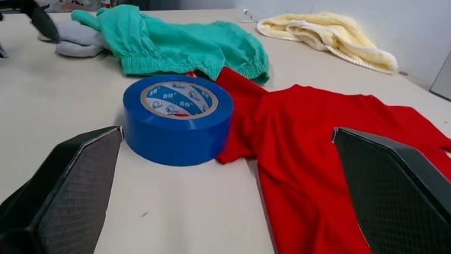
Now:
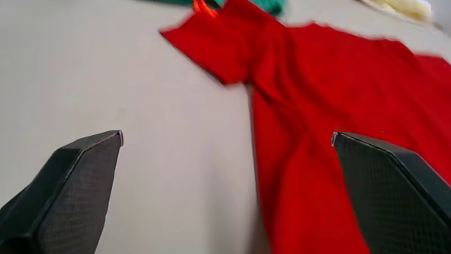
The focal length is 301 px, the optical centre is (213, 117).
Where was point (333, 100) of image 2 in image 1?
[332, 172]
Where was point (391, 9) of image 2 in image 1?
[360, 60]
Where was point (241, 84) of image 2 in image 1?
[246, 164]
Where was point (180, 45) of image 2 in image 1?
hidden
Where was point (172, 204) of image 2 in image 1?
out of view
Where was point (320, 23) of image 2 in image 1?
[302, 85]
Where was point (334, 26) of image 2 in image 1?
[315, 86]
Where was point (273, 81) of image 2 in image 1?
[275, 160]
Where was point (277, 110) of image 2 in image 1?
[285, 192]
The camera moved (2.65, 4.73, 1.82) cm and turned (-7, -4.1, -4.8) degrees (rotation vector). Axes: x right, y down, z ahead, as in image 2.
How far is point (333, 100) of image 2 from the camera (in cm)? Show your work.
In image 1: (332, 172)
Lens distortion: small
With the camera's turn undone = (332, 172) rotated by (7, 4.1, 4.8) degrees = (352, 147)
Parallax in y = 147 − 100 = 47 px
Pixels from centre = 147 − 117 = 30 px
Depth = (focal length × move down − pixels from centre × move ahead) / parallax = (301 × 4.73 − 30 × 1.82) / 47 = (1423.73 − 54.6) / 47 = 1369.13 / 47 = 29.1 cm
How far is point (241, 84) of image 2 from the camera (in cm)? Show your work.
In image 1: (246, 164)
Lens distortion: small
With the camera's turn undone = (246, 164) rotated by (7, 4.1, 4.8) degrees = (265, 131)
Parallax in y = 131 − 84 = 47 px
Pixels from centre = 131 − 117 = 14 px
Depth = (focal length × move down − pixels from centre × move ahead) / parallax = (301 × 4.73 − 14 × 1.82) / 47 = (1423.73 − 25.48) / 47 = 1398.25 / 47 = 29.8 cm
